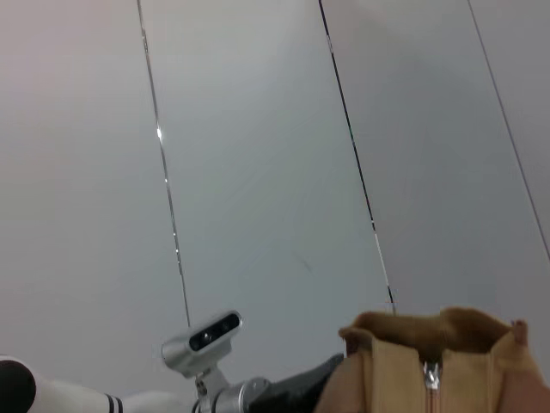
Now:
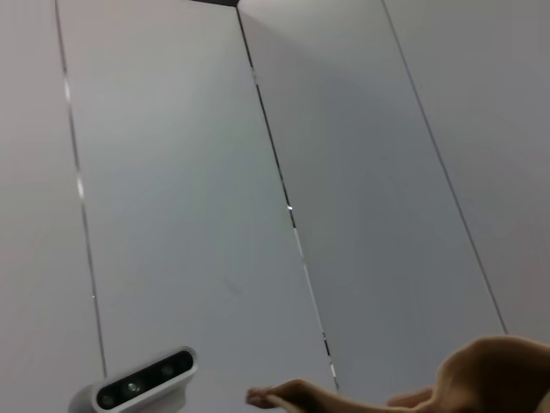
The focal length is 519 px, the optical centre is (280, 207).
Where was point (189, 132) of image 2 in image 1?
[264, 109]
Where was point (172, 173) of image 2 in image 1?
[247, 152]
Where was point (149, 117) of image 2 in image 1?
[226, 96]
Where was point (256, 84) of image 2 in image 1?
[331, 53]
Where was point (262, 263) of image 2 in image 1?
[333, 239]
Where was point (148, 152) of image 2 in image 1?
[225, 132]
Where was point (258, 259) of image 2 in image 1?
[329, 235]
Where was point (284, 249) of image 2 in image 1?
[355, 225]
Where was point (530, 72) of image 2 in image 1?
out of view
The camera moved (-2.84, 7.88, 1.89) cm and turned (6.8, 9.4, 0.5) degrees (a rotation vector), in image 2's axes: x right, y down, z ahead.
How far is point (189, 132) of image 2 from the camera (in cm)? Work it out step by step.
Match in image 1: (264, 109)
Lens distortion: small
Without the rotation = (264, 109) rotated by (-6.8, -9.4, -0.5) degrees = (178, 171)
Disparity in y = 171 − 132 = 39 px
Pixels from centre = 171 − 207 = -36 px
Depth = (focal length × move down − pixels from centre × move ahead) / disparity = (519 × 7.88 − (-36) × 1.89) / 39 = (4089.72 − (-68.04)) / 39 = 4157.76 / 39 = 106.6 cm
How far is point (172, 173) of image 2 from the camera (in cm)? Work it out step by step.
Match in image 1: (247, 152)
Lens distortion: small
Without the rotation = (247, 152) rotated by (-6.8, -9.4, -0.5) degrees = (160, 214)
Disparity in y = 214 − 173 = 41 px
Pixels from centre = 214 − 207 = 7 px
Depth = (focal length × move down − pixels from centre × move ahead) / disparity = (519 × 7.88 − 7 × 1.89) / 41 = (4089.72 − 13.23) / 41 = 4076.49 / 41 = 99.4 cm
